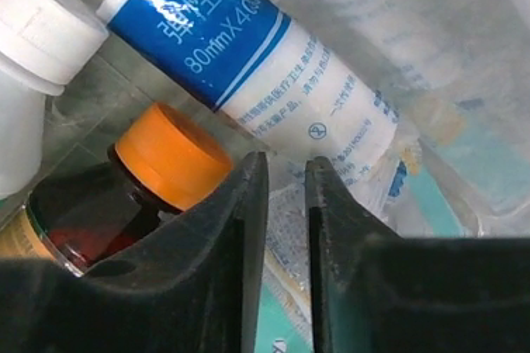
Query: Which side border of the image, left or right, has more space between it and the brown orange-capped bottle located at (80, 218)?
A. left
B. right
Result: B
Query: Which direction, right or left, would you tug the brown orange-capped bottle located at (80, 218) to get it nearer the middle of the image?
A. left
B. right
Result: B
